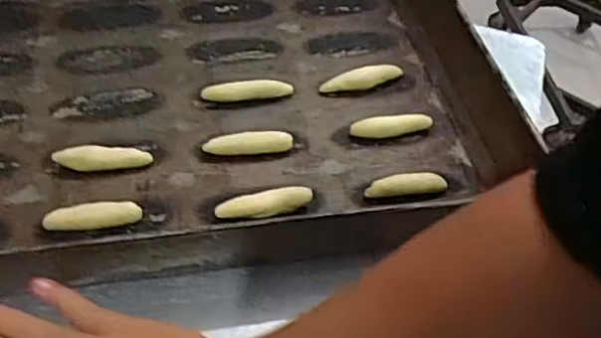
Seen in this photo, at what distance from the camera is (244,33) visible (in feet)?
1.990

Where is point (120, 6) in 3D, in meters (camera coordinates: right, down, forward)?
(-0.175, -0.158, 0.615)

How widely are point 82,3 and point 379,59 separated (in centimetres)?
28.8

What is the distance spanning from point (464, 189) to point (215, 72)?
0.782 ft

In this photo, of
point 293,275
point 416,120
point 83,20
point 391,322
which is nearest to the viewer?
point 391,322

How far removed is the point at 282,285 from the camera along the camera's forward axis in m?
0.432

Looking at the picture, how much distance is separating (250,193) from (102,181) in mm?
112

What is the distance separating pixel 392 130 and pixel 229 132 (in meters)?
0.136

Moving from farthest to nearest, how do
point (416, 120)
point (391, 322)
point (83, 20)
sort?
1. point (83, 20)
2. point (416, 120)
3. point (391, 322)

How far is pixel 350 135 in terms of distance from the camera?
522 millimetres

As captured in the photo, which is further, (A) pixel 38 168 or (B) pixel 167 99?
(B) pixel 167 99

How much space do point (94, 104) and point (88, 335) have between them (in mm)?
238

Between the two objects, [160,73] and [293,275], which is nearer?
[293,275]

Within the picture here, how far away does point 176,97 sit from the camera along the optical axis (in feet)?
1.776

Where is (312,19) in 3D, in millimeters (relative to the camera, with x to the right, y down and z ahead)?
(12, -148, 627)

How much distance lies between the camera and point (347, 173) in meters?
0.504

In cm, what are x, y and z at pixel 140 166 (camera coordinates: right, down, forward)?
(-12.3, -0.2, 48.6)

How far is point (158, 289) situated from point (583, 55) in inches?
81.65

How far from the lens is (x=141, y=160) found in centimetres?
48.6

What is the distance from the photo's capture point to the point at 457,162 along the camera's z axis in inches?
20.35

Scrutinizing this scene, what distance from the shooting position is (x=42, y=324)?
1.144 feet

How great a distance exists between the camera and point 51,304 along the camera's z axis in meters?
0.358

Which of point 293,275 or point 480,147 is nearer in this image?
point 293,275
